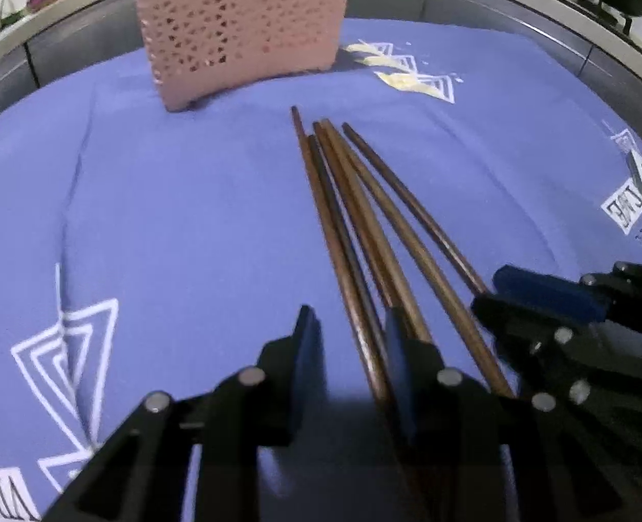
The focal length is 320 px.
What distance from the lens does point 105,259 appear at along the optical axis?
136 millimetres

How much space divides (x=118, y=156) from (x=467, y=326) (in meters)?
0.229

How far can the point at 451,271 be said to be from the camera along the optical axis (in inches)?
5.78

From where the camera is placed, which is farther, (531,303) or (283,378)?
(531,303)

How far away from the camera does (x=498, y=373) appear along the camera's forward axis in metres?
0.116

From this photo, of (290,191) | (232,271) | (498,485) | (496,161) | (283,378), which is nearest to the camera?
(498,485)

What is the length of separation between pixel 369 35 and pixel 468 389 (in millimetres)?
380

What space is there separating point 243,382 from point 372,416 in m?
0.060

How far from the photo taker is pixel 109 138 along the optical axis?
181mm

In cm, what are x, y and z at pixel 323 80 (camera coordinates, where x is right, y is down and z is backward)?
(0.0, -14.4, -22.3)

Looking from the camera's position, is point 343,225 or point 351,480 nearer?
point 351,480

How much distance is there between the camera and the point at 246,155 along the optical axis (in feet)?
0.579

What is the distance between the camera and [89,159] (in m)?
0.170

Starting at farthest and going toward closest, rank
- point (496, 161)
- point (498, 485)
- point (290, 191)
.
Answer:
point (496, 161), point (290, 191), point (498, 485)

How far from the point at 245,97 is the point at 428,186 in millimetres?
145

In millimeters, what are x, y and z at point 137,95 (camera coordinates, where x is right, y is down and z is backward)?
(-162, -138, -210)

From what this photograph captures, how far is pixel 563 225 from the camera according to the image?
16.7 cm

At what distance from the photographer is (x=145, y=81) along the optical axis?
223 mm

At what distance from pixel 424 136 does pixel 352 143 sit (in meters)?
0.053

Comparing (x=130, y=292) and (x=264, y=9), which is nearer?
(x=130, y=292)

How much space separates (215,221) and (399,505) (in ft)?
0.501

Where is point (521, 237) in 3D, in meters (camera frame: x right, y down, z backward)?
(0.118, -0.013, -0.159)

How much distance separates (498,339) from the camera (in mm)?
123
